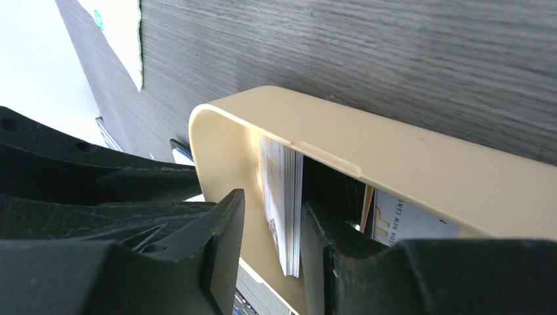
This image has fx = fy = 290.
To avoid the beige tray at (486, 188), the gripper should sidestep left.
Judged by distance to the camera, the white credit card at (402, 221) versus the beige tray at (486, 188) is farther.
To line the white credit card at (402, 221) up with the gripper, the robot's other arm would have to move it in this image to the left.
